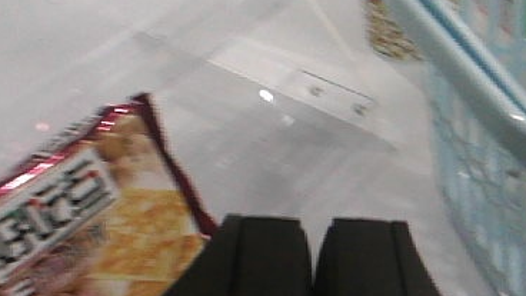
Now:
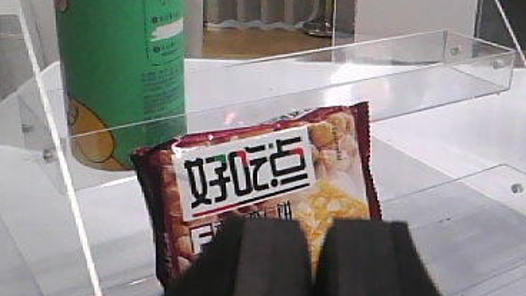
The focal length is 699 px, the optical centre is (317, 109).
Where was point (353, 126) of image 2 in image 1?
[142, 124]
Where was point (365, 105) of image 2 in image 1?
[147, 96]
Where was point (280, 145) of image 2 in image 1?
[70, 175]
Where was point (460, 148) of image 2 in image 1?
[263, 43]
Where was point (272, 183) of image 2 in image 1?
[74, 214]
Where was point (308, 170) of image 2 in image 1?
[108, 186]
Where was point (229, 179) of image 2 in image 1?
[28, 230]
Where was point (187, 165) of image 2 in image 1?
out of view
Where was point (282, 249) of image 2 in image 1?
on the gripper
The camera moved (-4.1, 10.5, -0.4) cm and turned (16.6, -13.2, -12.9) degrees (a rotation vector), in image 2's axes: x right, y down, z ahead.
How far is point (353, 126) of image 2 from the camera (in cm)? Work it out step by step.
Same point in image 1: (142, 124)
Lens distortion: small
Without the rotation = (142, 124) rotated by (-16.6, 13.2, 12.9) degrees = (280, 306)
Parallax in y = 306 - 126 = 180 px
Pixels from centre = 306 - 109 = 197 px
Depth = (focal length * move down - pixels from centre * move ahead) / parallax = (699 * 10.5 - 197 * (-0.4)) / 180 = (7339.5 - (-78.8)) / 180 = 7418.3 / 180 = 41.2 cm
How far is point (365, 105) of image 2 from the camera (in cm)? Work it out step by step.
Same point in image 1: (147, 96)
Lens distortion: small
Without the rotation = (147, 96) rotated by (-16.6, 13.2, 12.9) degrees = (293, 280)
Parallax in y = 280 - 105 = 175 px
Pixels from centre = 280 - 109 = 171 px
Depth = (focal length * move down - pixels from centre * move ahead) / parallax = (699 * 10.5 - 171 * (-0.4)) / 175 = (7339.5 - (-68.4)) / 175 = 7407.9 / 175 = 42.3 cm
